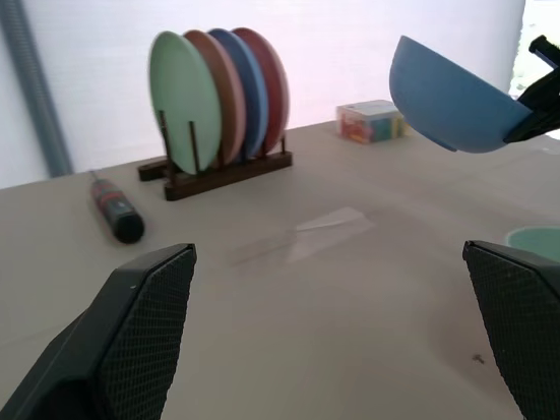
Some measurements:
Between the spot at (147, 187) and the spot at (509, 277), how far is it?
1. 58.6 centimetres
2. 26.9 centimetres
1
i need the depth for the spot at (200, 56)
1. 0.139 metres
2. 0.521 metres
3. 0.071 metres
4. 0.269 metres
2
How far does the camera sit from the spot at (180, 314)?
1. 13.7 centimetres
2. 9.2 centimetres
2
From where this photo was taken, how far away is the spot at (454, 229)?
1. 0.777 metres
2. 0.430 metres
2
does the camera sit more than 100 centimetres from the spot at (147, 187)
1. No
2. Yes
1
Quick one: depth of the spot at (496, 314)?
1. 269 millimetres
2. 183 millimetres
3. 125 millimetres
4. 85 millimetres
4
